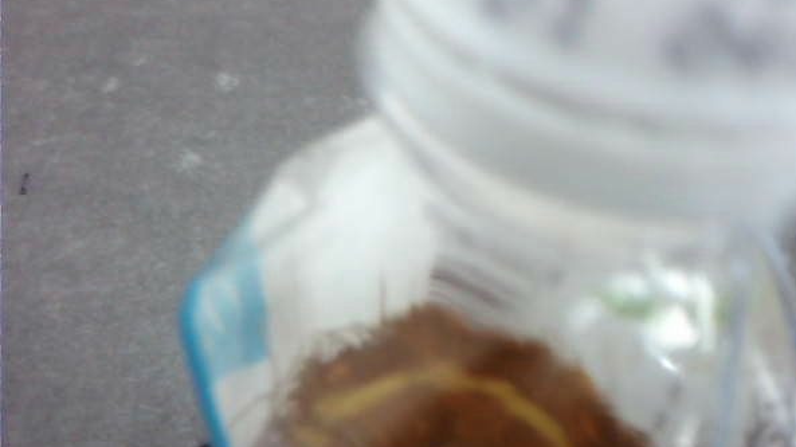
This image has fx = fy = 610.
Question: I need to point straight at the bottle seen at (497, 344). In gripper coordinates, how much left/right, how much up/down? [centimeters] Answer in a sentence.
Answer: To line the gripper up with the bottle seen at (497, 344) in its own frame, it should move 2.8 cm right and 7.1 cm down.

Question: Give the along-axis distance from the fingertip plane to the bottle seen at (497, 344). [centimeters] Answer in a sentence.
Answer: Measured along the approach axis, the fingertips are short of the bottle seen at (497, 344) by 16.9 cm.

